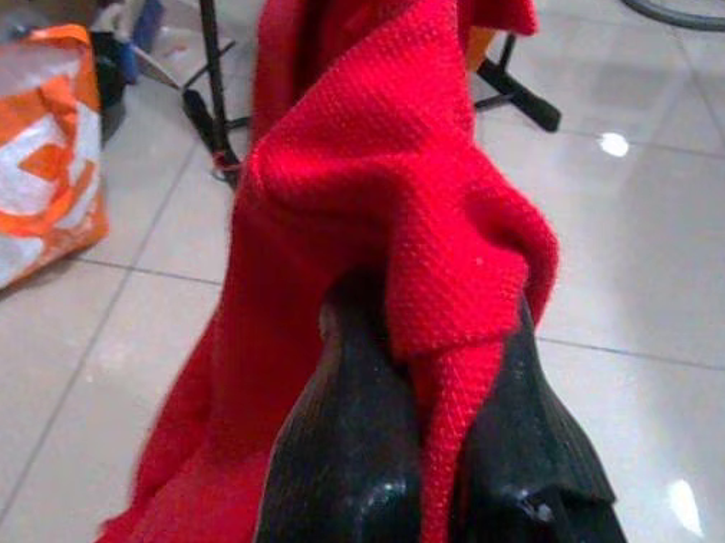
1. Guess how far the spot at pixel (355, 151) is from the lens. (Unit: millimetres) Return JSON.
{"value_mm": 84}
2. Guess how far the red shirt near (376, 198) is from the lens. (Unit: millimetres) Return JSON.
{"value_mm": 76}
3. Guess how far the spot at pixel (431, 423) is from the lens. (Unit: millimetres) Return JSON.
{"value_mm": 61}
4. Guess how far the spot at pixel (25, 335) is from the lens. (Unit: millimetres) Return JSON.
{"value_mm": 826}
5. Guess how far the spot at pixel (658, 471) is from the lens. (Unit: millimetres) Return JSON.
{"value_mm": 795}
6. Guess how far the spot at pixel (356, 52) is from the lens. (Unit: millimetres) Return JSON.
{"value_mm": 88}
